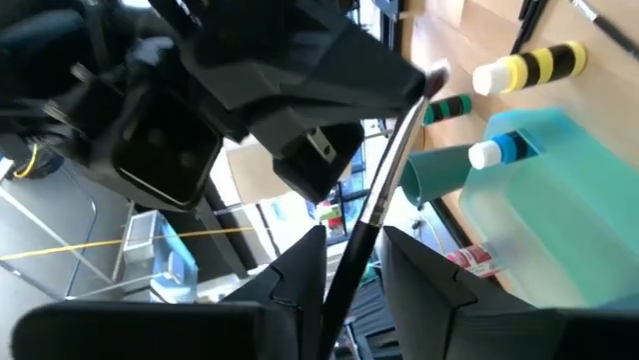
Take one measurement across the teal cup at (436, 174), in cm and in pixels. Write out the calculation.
Physical span ≈ 6.9 cm
Endpoints: (433, 150), (440, 196)
Span in pixels = √((440 − 433)² + (196 − 150)²) = 47 px
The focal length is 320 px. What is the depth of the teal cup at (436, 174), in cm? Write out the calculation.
Depth = focal length × physical span ÷ span in pixels = 320 × 6.9 ÷ 47 = 47.0 cm
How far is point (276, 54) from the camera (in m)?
0.117
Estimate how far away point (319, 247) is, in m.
0.086
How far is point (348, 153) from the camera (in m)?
0.216
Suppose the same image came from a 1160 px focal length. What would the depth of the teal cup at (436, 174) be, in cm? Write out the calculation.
Depth = focal length × physical span ÷ span in pixels = 1160 × 6.9 ÷ 47 = 170.3 cm
